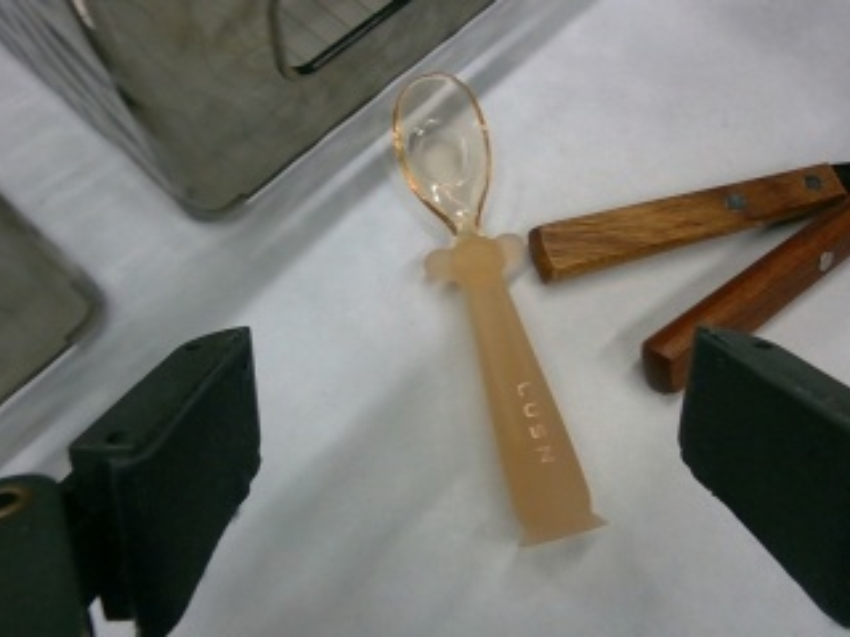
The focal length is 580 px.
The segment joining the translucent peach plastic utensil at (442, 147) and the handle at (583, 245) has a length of 5.4 centimeters.
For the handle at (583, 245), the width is 1.4 centimeters.
